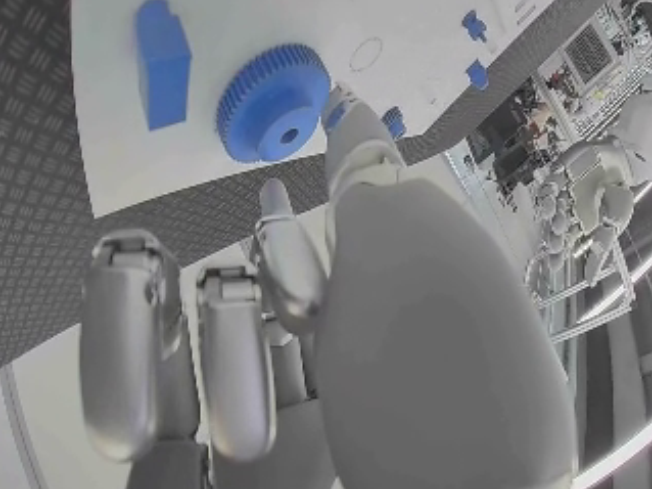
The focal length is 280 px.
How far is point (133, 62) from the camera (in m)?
0.063
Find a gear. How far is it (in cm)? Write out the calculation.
Location: (272, 101)
Opposite edges: (226, 153), (320, 59)
Apparent size = √((320 − 226)² + (153 − 59)²) = 133 px
Physical size ≈ 5.7 cm
Distance = focal length × physical size ÷ apparent size = 280 × 5.7 ÷ 133 = 12.0 cm
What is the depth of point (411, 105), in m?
0.272
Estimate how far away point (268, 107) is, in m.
0.112
